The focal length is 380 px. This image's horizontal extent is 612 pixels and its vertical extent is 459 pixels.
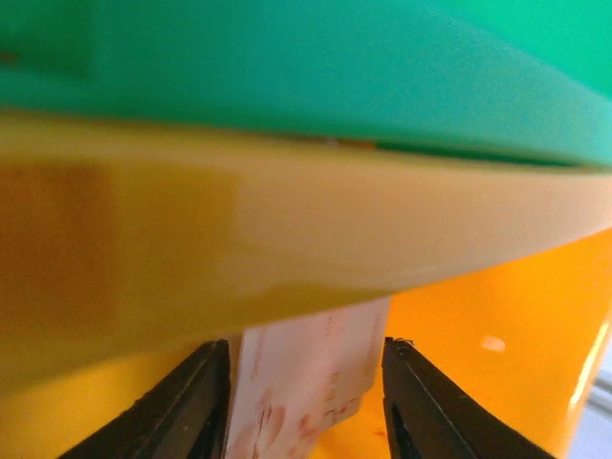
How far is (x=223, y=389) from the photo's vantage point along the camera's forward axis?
0.288ft

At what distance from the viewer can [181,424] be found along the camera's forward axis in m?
0.067

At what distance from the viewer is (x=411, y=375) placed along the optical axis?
0.248ft

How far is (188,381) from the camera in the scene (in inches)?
2.84

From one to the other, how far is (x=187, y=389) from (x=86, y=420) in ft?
0.155

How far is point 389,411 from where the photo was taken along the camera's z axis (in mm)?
92

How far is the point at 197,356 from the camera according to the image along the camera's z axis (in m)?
0.081

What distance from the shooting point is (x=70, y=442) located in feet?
0.311

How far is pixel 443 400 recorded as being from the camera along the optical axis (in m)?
0.064

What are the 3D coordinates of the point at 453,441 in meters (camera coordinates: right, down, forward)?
(0.023, 0.032, 0.056)

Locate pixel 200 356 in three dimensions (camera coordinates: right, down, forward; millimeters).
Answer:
(-22, 28, 81)

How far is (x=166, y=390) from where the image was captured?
0.068 m

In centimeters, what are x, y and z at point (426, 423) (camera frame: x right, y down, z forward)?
(2.3, 3.6, 6.8)
